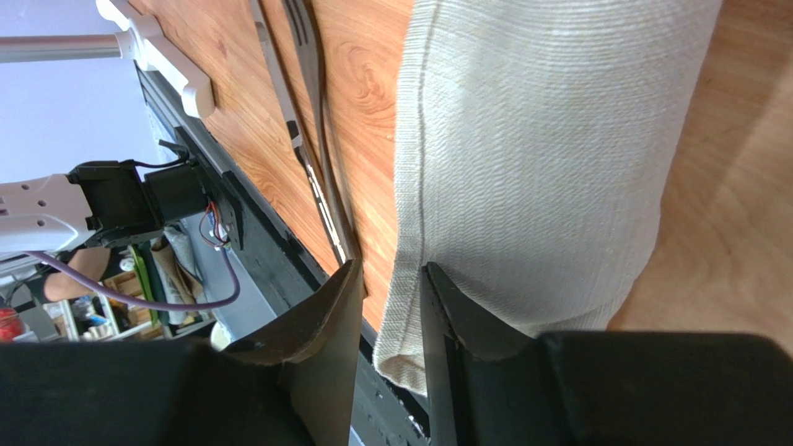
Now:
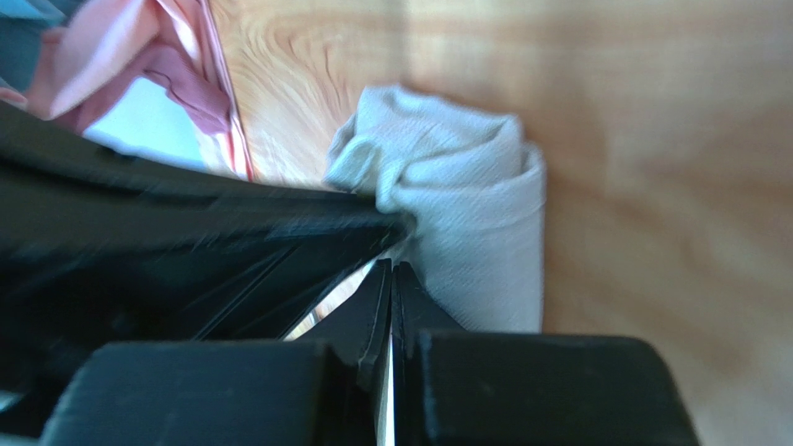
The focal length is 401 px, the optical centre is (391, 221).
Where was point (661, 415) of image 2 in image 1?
on the gripper
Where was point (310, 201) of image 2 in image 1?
moved
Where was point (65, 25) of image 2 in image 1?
out of view
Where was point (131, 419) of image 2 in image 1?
on the gripper
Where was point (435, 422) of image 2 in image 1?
on the gripper
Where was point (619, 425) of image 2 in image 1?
on the gripper
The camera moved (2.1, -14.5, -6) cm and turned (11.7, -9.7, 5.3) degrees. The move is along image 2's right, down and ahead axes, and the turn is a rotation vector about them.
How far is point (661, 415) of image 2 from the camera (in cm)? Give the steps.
Same point in image 1: it moves with the camera, so can't triangulate
Depth by eye ≈ 3.0 cm
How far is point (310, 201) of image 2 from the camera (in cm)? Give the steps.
Same point in image 1: it moved, so can't triangulate
Depth by eye ≈ 11.4 cm
